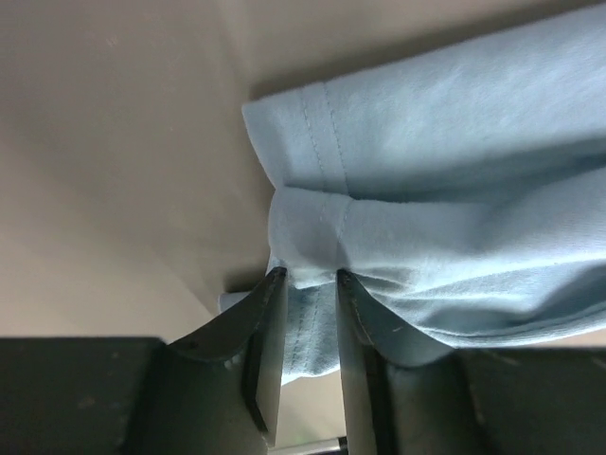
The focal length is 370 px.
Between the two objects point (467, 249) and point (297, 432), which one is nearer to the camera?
point (467, 249)

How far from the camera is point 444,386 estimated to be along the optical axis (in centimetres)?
3.7

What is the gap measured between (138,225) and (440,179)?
10.5 cm

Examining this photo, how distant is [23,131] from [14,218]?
0.128 feet

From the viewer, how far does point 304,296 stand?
14.6cm

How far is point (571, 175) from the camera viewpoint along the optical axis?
0.350 ft

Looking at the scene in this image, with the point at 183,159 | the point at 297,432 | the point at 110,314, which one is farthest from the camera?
the point at 297,432

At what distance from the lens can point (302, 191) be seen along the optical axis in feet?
0.383

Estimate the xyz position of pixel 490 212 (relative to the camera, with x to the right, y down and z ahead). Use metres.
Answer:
(0.055, -0.005, 0.111)

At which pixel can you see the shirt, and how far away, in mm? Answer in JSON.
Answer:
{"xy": [454, 190], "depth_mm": 115}

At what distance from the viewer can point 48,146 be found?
0.350ft

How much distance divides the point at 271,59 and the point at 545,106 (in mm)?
72

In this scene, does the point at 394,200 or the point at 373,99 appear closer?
the point at 373,99

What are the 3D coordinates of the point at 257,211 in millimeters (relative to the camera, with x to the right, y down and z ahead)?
(-18, -6, 135)

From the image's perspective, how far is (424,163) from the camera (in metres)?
0.108

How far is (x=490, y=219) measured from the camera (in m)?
0.110

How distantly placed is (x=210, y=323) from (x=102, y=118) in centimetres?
6.5

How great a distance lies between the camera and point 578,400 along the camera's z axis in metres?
0.031
